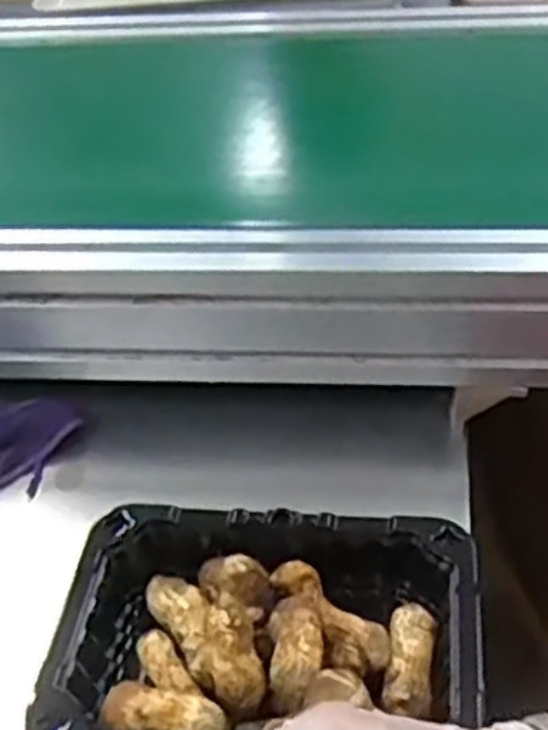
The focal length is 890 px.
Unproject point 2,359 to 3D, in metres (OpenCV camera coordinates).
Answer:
(-0.155, -0.003, 0.518)

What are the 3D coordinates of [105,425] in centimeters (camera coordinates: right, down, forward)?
(-10.0, 3.6, 53.4)

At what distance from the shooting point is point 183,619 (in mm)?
418

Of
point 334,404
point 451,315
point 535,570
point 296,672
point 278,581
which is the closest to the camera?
point 296,672

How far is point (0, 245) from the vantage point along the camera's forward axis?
48.0 cm

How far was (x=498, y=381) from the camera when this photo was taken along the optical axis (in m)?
0.485

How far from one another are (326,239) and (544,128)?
34.2 centimetres

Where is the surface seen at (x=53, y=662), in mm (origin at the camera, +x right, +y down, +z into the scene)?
(-95, 128, 386)

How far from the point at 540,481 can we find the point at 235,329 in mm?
547

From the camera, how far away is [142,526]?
1.445ft

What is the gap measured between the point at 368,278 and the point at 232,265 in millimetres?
71

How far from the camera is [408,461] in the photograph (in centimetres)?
52.7

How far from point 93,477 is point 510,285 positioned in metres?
0.283

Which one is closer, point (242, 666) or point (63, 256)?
point (242, 666)

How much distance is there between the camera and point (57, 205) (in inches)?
31.98

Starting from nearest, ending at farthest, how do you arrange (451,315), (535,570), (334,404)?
(451,315), (334,404), (535,570)

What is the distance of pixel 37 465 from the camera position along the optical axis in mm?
519

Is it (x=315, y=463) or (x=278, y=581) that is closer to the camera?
(x=278, y=581)

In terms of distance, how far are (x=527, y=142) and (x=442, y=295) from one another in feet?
1.106

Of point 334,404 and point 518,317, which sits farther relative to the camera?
point 334,404

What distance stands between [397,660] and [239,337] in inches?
7.56

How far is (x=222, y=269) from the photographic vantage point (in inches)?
18.24

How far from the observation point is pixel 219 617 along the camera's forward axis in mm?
391
